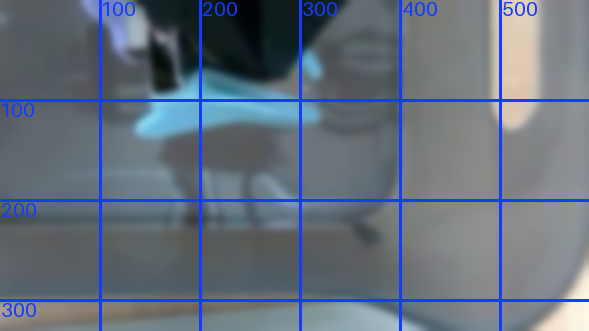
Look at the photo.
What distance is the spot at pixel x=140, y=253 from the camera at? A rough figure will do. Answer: 6 inches
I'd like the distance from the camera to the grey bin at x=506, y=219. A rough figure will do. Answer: 7 inches
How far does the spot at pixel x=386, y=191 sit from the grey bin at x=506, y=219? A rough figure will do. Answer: 2 inches
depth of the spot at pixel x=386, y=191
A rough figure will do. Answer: 6 inches
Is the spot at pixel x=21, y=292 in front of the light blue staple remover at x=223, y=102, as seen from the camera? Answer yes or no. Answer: no
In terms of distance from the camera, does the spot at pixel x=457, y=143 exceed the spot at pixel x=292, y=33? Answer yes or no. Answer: yes
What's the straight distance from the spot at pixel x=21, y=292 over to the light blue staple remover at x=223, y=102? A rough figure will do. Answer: 4 inches
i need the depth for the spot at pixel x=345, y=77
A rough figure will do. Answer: 6 inches
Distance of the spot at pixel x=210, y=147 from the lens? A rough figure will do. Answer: 6 inches
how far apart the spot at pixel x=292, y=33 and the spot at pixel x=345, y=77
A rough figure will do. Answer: 3 inches
